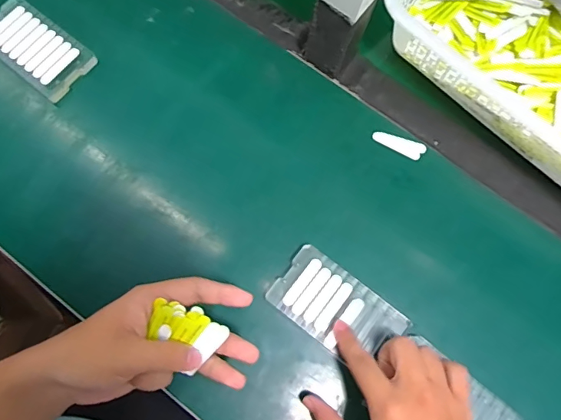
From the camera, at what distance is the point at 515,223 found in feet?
1.52

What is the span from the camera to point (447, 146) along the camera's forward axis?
47.8 centimetres

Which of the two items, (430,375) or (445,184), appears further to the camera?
(445,184)

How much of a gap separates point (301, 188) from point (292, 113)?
0.275ft

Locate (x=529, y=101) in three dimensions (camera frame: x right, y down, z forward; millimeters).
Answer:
(239, -105, 449)

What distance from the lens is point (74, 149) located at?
45.4cm

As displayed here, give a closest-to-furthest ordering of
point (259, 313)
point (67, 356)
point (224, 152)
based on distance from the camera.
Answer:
point (67, 356) → point (259, 313) → point (224, 152)

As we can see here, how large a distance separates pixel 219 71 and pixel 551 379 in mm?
448

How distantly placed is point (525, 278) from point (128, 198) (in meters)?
0.40

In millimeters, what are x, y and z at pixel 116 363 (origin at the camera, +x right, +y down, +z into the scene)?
(-117, 109, 314)

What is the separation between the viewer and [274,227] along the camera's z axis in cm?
44.7

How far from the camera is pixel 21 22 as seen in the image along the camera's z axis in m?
0.48

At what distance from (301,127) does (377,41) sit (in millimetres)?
196

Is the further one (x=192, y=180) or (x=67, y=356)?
(x=192, y=180)

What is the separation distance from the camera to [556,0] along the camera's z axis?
491mm

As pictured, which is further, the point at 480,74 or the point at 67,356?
the point at 480,74

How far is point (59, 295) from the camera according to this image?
1.389ft

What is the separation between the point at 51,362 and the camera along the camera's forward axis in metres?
0.31

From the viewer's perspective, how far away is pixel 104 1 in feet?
1.63

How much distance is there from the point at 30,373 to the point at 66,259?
0.456 ft

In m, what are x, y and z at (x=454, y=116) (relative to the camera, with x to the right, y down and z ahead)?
(0.184, -0.099, 0.489)

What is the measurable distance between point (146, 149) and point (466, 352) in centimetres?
36.9

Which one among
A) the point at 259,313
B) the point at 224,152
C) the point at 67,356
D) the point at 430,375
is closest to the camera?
the point at 67,356
